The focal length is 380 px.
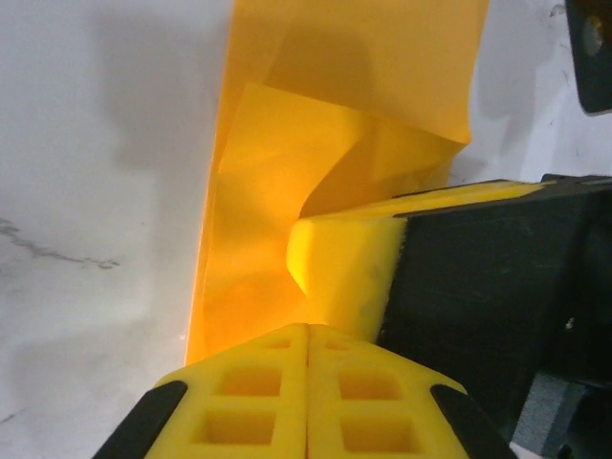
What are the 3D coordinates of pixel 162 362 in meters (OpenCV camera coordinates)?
(-0.037, 0.035, 0.096)

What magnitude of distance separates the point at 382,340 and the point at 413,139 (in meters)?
0.077

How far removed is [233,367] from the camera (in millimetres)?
70

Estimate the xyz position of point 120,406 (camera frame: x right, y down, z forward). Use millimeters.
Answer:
(-46, 45, 93)

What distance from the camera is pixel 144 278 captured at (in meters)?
0.089

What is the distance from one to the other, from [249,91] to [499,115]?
0.119 m

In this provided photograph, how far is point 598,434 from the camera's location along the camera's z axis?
0.077 m

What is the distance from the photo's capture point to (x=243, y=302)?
105 mm

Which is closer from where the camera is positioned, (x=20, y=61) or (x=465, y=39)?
(x=20, y=61)

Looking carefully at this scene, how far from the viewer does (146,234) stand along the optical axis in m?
0.087

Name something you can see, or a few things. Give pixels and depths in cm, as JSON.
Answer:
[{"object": "paper", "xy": [287, 182], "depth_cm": 10.3}]

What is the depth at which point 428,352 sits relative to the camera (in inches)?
2.95

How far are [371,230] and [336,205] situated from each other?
3.7 centimetres

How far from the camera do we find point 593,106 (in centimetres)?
10.2

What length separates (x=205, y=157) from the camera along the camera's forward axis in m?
0.090

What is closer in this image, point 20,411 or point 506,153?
point 20,411

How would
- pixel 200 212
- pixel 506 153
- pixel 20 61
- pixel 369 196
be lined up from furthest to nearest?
pixel 506 153, pixel 369 196, pixel 200 212, pixel 20 61

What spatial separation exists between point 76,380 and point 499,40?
18.0cm
